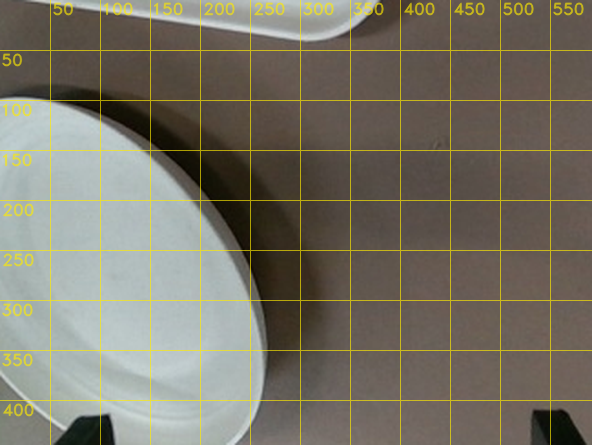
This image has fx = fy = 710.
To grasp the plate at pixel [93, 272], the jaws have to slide left.
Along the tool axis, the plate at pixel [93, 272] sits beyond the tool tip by 199 mm.
